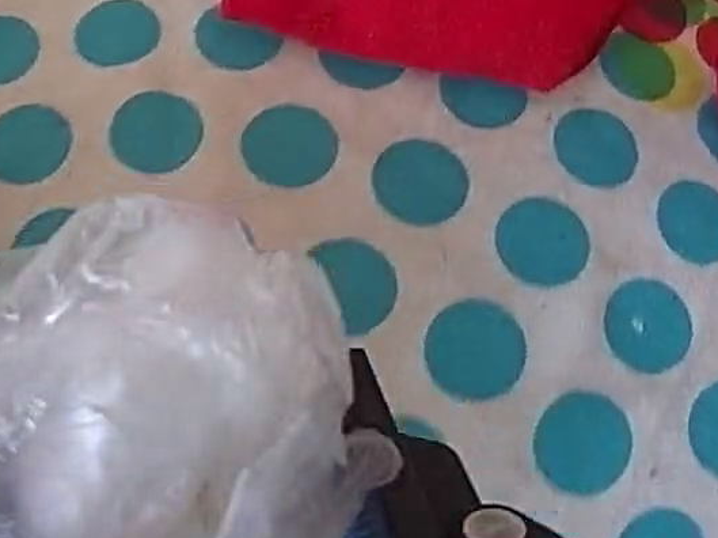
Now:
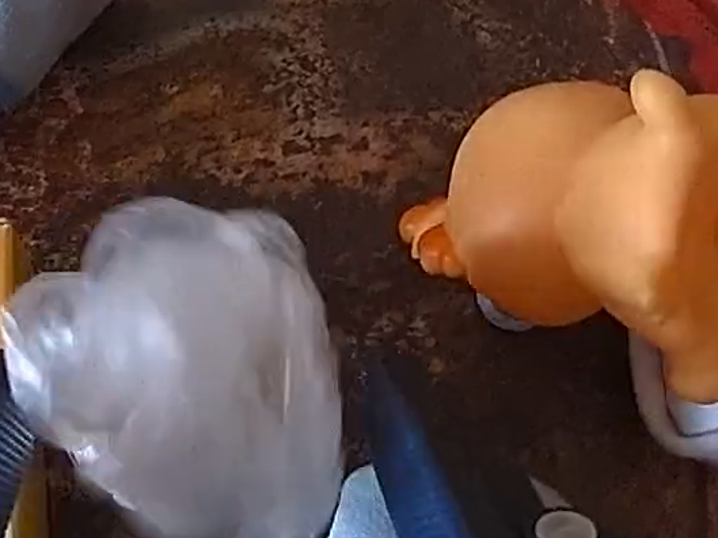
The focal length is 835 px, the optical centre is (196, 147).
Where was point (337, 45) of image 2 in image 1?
out of view
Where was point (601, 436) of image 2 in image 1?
out of view
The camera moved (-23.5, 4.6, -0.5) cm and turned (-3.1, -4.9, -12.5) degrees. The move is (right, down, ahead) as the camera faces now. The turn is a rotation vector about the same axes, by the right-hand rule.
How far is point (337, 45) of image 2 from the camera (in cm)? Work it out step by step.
Match in image 1: out of view, so can't triangulate
Estimated depth ≈ 20.8 cm
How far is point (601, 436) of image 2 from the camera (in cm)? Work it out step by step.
Match in image 1: out of view, so can't triangulate
Estimated depth ≈ 15.7 cm
